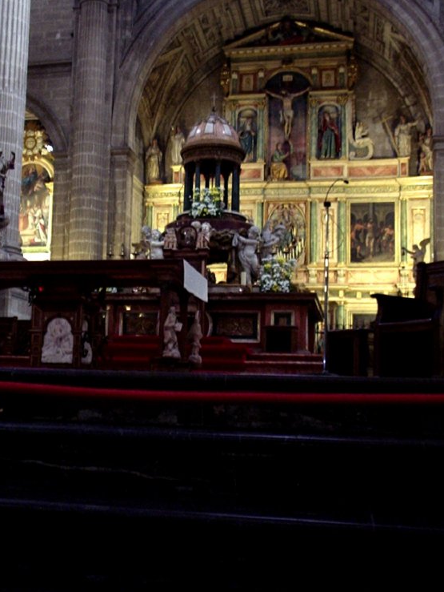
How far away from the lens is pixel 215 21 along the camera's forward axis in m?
20.3

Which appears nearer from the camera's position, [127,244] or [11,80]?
[11,80]

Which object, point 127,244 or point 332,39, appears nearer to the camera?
point 127,244

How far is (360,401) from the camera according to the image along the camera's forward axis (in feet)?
8.82

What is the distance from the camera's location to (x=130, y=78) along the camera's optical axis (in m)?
17.9

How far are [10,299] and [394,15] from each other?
39.6 feet

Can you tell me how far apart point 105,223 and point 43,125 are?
3466 millimetres

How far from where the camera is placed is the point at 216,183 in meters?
13.3

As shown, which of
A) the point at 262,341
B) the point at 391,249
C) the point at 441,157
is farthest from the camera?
the point at 391,249

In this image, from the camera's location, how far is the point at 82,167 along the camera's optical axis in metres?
17.1

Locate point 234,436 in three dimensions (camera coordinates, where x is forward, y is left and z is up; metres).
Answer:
(2.63, -0.04, -0.52)

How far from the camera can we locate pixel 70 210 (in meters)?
17.0

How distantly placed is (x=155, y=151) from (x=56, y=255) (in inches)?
240

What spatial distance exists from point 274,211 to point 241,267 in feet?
34.2

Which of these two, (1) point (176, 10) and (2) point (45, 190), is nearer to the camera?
(1) point (176, 10)

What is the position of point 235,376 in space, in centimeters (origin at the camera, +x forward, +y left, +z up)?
(317, -6, -36)

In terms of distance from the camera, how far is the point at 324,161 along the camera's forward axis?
69.9ft

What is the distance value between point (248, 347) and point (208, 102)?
14591mm

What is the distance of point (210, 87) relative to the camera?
73.7 ft

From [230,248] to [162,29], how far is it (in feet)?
30.8

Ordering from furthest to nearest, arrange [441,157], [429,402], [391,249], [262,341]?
[391,249]
[441,157]
[262,341]
[429,402]

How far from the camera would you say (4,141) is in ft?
33.9

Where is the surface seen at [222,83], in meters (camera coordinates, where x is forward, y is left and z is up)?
(22.23, -0.02, 6.61)
